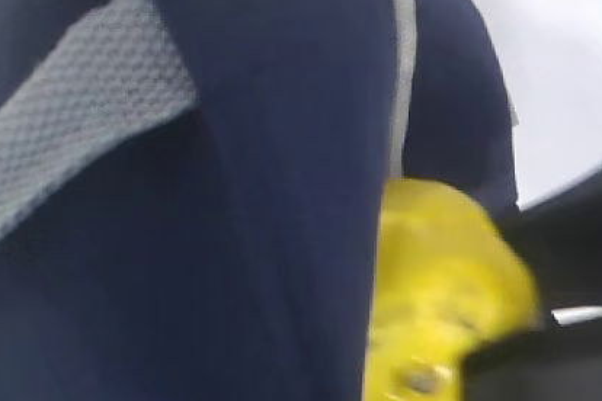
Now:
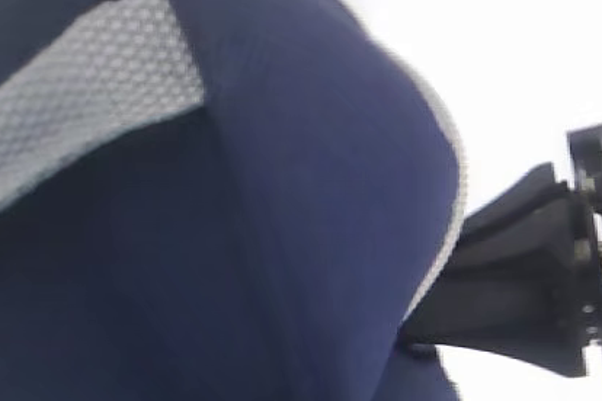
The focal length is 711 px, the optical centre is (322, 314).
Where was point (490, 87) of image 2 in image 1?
out of view
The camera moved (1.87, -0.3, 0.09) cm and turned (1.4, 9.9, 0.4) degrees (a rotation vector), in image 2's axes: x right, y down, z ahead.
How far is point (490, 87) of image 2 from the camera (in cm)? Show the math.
Same point in image 1: out of view, so can't triangulate
Estimated depth ≈ 39.8 cm
